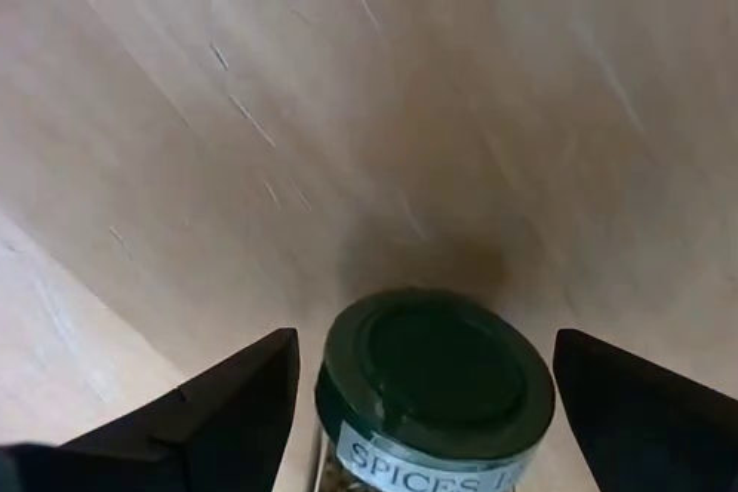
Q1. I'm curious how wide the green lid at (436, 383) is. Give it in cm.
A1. Approximately 4 centimetres.

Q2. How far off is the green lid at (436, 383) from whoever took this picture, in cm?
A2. Approximately 8 centimetres.

